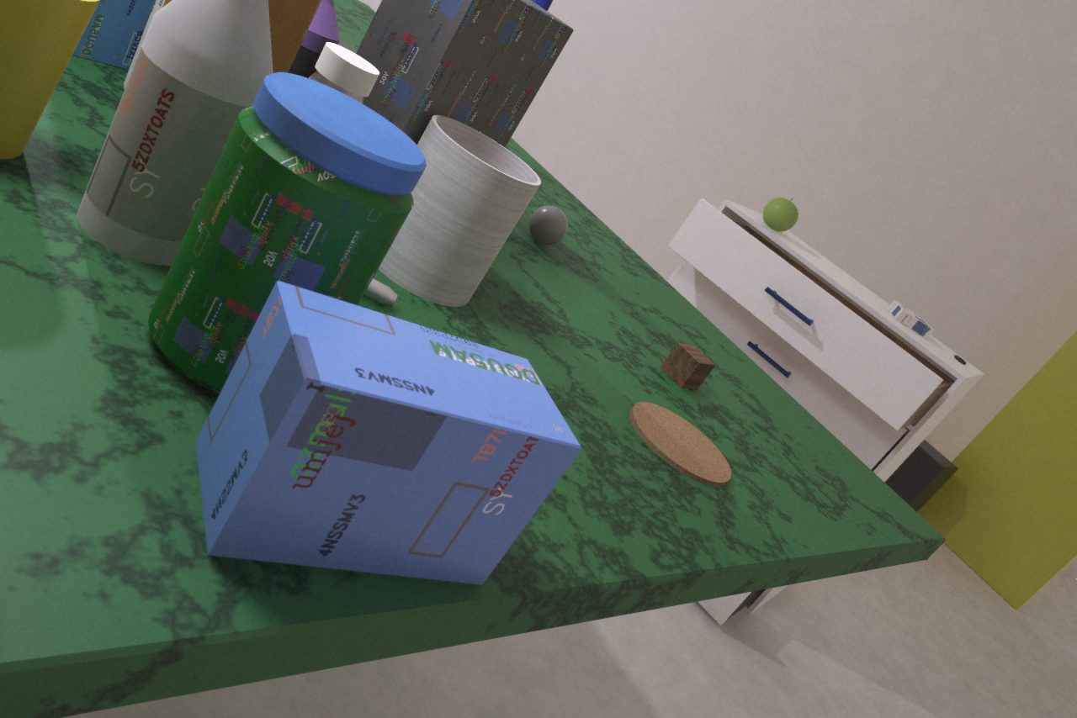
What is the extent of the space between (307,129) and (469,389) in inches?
4.61

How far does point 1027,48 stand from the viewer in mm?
2847

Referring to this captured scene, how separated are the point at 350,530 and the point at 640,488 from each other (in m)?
0.254

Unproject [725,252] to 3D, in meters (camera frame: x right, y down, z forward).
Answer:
(0.403, -0.229, 1.817)

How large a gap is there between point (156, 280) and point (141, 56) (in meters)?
0.105

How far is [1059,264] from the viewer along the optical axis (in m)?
3.222

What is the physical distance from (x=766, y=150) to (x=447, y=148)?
2.617 meters

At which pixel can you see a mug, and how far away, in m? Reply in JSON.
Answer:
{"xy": [458, 213], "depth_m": 0.559}

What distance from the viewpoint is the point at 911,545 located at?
73.7 centimetres

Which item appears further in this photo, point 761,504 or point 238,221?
point 761,504

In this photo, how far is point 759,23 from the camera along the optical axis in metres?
2.757

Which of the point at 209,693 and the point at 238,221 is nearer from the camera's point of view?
the point at 238,221

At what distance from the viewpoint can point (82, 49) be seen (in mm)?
598

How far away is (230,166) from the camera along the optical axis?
33.8cm

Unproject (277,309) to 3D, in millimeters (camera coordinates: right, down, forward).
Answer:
(-93, -18, 301)

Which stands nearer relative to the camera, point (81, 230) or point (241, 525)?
point (241, 525)

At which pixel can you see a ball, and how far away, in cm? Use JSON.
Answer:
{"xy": [548, 224], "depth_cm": 84.7}

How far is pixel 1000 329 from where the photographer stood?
333.5 cm

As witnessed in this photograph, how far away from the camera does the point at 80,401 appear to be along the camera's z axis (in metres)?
0.322
